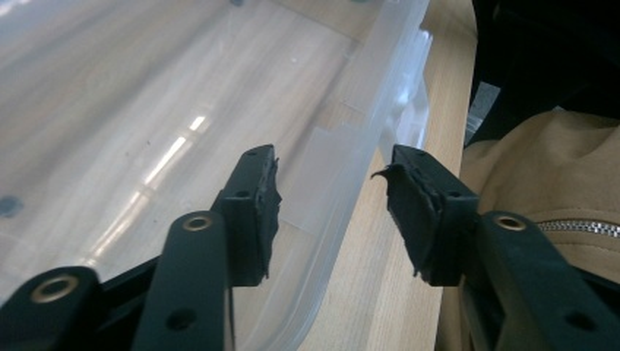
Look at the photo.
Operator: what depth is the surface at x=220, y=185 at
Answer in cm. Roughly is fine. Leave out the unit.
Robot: 21
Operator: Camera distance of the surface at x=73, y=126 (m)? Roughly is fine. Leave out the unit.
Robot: 0.20
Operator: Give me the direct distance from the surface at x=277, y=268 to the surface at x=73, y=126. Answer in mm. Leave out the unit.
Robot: 158
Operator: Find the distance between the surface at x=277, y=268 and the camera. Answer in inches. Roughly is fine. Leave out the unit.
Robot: 7
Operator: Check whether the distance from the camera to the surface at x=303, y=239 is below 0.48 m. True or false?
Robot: true
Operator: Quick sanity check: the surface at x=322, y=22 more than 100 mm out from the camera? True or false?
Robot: true
